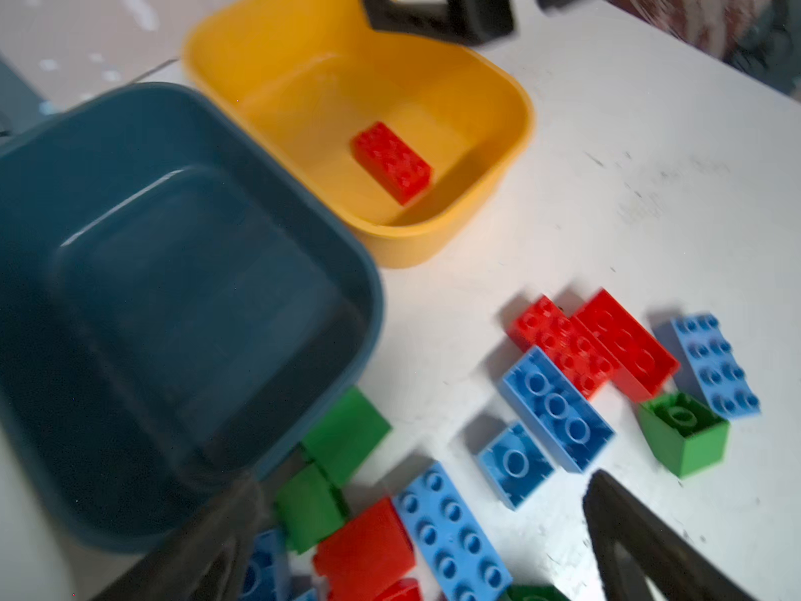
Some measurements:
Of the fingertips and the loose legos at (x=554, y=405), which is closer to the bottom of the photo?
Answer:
The fingertips.
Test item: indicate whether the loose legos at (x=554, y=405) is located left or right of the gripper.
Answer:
Right.
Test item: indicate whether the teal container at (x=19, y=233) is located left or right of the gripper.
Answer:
Left.
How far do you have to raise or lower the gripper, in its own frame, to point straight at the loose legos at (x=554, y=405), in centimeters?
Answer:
Down 6.4cm.
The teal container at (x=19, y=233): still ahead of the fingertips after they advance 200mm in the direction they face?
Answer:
No.
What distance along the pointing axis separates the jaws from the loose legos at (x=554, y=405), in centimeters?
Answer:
9.5cm.
